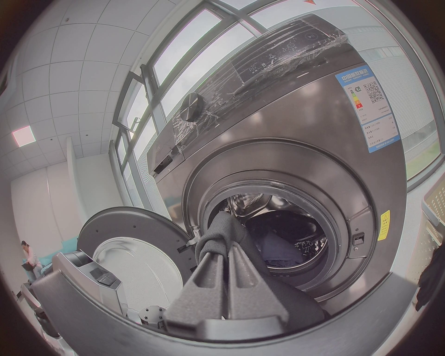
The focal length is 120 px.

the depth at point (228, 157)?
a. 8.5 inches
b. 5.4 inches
a. 8.5 inches
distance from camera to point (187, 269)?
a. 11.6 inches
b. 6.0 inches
a. 11.6 inches
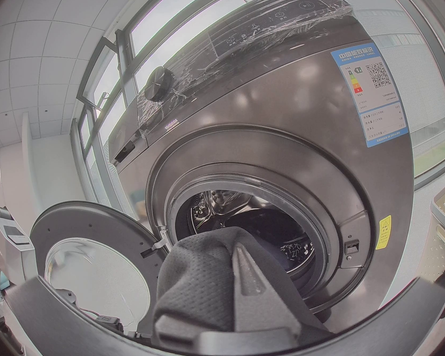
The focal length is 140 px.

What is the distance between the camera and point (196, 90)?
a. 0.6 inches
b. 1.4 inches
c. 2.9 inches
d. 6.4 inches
d. 6.4 inches
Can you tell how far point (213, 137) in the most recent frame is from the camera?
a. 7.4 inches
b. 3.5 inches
a. 7.4 inches
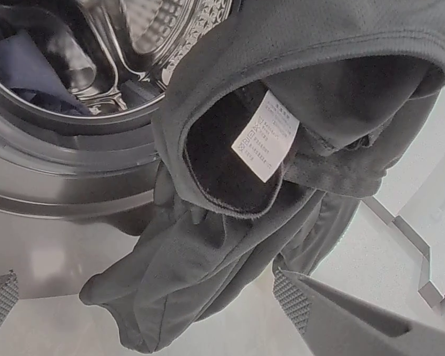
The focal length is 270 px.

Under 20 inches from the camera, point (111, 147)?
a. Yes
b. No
a. Yes
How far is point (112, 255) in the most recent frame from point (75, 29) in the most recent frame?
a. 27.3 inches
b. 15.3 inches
b. 15.3 inches
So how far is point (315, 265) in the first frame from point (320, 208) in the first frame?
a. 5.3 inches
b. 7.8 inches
b. 7.8 inches
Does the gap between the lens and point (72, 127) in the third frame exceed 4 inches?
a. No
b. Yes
b. Yes
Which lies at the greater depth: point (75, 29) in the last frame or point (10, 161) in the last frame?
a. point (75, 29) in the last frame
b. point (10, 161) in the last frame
a. point (75, 29) in the last frame
